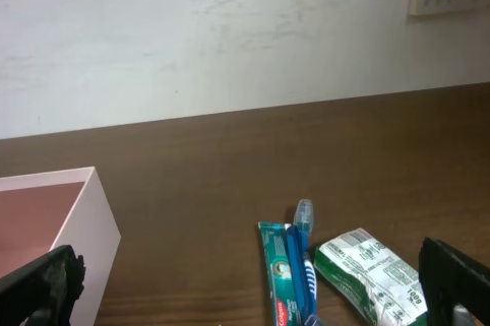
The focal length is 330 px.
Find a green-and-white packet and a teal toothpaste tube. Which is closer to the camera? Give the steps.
Green-and-white packet: pixel (375, 279), depth ≈ 24.5 cm
Teal toothpaste tube: pixel (273, 230), depth ≈ 33.1 cm
Comparison: 24.5 < 33.1
Closer: green-and-white packet
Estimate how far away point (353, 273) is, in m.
0.252
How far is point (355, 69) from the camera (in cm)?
60.5
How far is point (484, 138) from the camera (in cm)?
46.1
